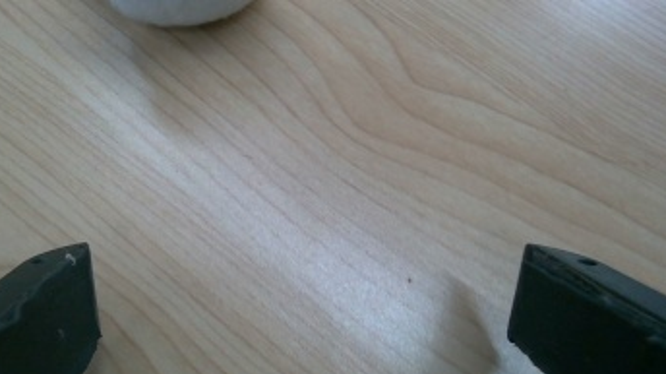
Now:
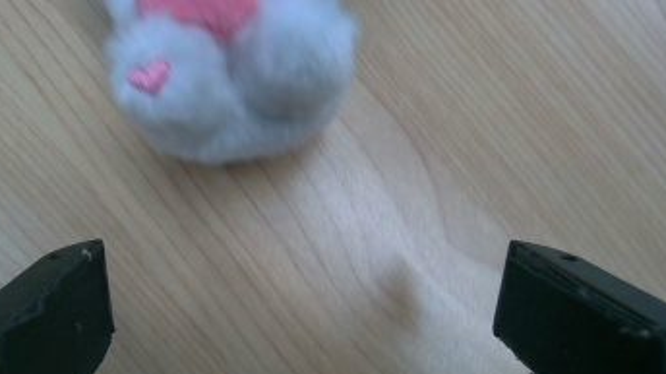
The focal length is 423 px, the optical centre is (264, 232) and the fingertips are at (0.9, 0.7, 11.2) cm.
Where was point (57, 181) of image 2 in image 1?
[23, 81]
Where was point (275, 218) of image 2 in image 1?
[266, 104]
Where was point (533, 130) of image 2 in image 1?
out of view
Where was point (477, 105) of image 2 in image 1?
out of view
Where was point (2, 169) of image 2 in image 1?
out of view
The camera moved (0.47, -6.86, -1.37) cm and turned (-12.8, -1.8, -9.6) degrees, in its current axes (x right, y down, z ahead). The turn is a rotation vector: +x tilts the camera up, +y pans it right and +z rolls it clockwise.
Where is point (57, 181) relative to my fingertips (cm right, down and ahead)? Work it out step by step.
Same point in image 1: (23, 81)
Lens distortion: small
With the camera's turn undone = (23, 81) rotated by (12.8, 1.8, 9.6) degrees = (51, -76)
Disparity in y = -76 − 181 = -257 px
Pixels from centre = -76 − 232 = -308 px
Depth = (focal length × move down − pixels from centre × move ahead) / disparity = (423 × (-6.86) − (-308) × (-1.37)) / (-257) = (-2901.78 − 421.96) / (-257) = -3323.74 / (-257) = 12.9 cm
Right of the camera = (x − centre x) × depth / focal length = (57 − 264) × 12.9 / 423 = -6.3 cm
Down from the camera = (y − centre y) × depth / focal length = (181 − 232) × 12.9 / 423 = -1.6 cm
From the fingertips = (right, down, depth) − fingertips = (-6.3, -1.6, 12.9) − (0.9, 0.7, 11.2) = (-7.2, -2.3, 1.7) cm
Would the fingertips close on that exact spot? no
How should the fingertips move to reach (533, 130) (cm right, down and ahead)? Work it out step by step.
Same point in image 1: out of view, so can't triangulate
Depth by eye ≈ 13.1 cm
Right of the camera = (x − centre x) × depth / focal length = (533 − 264) × 13.1 / 423 = 8.3 cm
Down from the camera = (y − centre y) × depth / focal length = (130 − 232) × 13.1 / 423 = -3.2 cm
From the fingertips = (right, down, depth) − fingertips = (8.3, -3.2, 13.1) − (0.9, 0.7, 11.2) = (7.4, -3.9, 1.9) cm
Would the fingertips close on that exact spot? no
